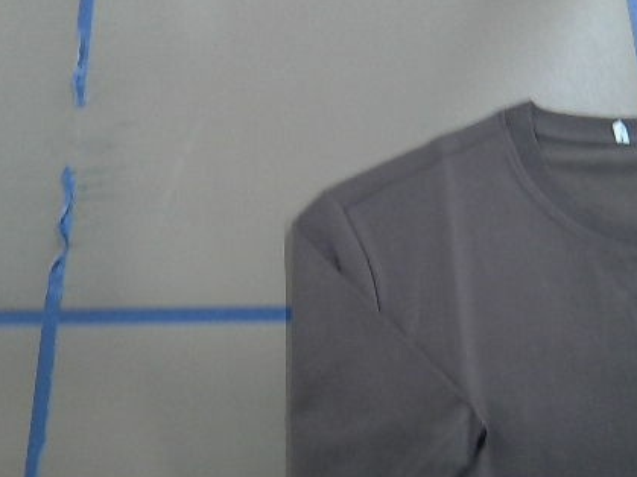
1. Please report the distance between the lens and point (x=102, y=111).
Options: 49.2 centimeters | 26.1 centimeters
49.2 centimeters
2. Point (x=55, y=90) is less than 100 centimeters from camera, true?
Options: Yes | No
Yes
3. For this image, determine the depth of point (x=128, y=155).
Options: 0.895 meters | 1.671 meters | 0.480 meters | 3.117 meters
0.480 meters
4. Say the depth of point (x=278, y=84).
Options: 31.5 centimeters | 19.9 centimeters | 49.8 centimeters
49.8 centimeters
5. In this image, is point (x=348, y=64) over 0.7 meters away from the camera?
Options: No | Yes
No
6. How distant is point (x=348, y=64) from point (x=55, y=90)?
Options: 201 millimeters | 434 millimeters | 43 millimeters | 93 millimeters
201 millimeters
